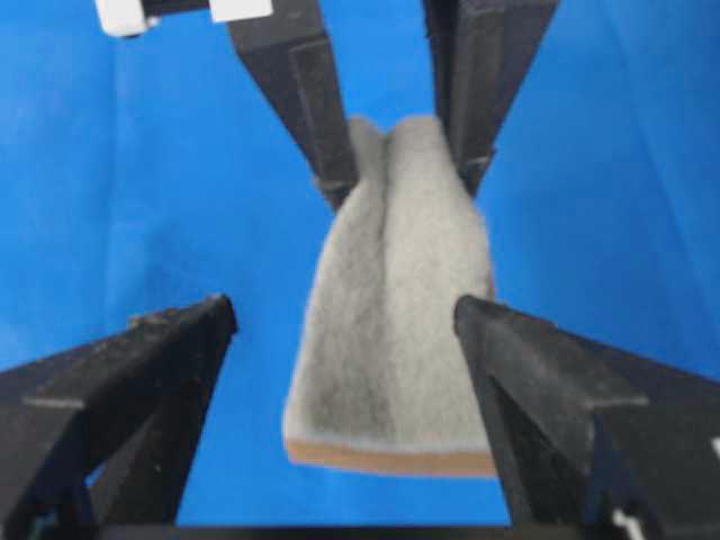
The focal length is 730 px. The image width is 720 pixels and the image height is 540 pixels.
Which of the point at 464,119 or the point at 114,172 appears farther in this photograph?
the point at 114,172

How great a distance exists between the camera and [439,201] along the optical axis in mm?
213

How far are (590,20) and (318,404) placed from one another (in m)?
0.346

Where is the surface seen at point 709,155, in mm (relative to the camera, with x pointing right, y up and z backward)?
(183, 65, -379)

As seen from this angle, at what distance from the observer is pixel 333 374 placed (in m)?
0.180

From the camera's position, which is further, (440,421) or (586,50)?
(586,50)

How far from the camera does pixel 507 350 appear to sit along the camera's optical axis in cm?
12.8

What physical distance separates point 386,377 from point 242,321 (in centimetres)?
17.6

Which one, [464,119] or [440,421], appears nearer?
[440,421]

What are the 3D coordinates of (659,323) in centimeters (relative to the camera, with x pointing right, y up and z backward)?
(13.9, -2.0, -33.5)

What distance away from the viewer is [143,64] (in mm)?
434

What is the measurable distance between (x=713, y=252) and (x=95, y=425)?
33.0cm

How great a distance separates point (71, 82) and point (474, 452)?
359 millimetres

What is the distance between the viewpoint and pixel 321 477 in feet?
1.013

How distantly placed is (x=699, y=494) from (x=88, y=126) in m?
0.402

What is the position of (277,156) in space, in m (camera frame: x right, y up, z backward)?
(-0.042, 0.067, -0.395)

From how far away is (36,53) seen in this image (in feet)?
1.455

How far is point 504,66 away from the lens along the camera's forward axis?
0.679ft

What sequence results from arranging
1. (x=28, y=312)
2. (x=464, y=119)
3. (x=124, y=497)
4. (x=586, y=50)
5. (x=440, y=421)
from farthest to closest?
(x=586, y=50) > (x=28, y=312) > (x=464, y=119) > (x=440, y=421) > (x=124, y=497)

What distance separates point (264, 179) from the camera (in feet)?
1.272

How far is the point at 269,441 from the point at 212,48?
0.245 metres

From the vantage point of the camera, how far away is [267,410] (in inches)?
12.79

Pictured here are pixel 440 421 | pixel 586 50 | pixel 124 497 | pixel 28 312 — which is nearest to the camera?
pixel 124 497
